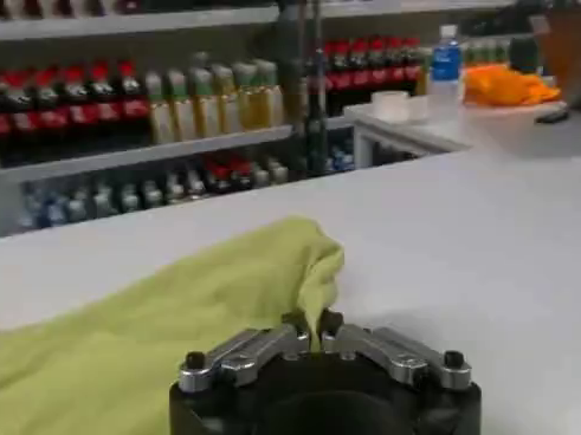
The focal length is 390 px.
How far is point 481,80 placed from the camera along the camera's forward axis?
105.3cm

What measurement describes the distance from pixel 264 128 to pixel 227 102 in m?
0.15

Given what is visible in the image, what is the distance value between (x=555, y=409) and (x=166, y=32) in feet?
4.94

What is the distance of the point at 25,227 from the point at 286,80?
0.91 metres

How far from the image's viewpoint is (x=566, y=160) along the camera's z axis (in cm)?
61.3

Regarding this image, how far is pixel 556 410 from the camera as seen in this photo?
0.713 ft

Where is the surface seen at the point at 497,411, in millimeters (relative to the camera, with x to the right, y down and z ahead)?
(118, 111, 219)

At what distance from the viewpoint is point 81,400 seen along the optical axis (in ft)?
0.73

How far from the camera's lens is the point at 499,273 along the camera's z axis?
344 mm

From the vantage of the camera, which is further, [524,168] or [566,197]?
[524,168]

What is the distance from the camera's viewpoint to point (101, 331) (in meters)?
0.27

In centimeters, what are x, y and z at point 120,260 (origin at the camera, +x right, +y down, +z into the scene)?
(-18.3, 4.6, 41.7)

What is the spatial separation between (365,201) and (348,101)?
976 millimetres

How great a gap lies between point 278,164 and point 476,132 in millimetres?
741

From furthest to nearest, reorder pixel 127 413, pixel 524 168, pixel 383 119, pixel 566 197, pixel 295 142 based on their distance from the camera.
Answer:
pixel 295 142
pixel 383 119
pixel 524 168
pixel 566 197
pixel 127 413

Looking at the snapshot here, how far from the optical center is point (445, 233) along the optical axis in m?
0.42

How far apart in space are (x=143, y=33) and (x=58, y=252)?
115.9 centimetres

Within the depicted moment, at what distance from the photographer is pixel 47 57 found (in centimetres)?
127.7

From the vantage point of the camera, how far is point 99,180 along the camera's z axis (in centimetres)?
133.9

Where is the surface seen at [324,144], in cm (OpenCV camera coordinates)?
(11.2, -23.8, 128.3)

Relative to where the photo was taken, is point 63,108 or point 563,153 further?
point 63,108

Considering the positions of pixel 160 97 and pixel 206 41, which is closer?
pixel 160 97

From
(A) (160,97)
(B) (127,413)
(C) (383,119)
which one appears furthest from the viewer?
(A) (160,97)
